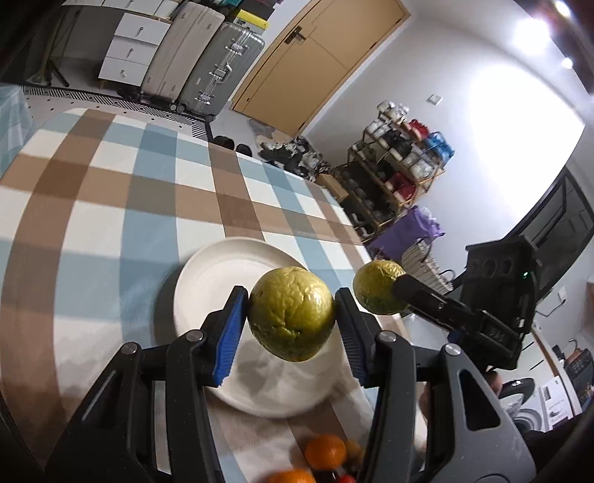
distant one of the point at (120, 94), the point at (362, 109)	the point at (362, 109)
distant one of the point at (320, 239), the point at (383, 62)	the point at (383, 62)
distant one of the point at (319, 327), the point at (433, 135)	the point at (433, 135)
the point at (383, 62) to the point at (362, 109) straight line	70.5 cm
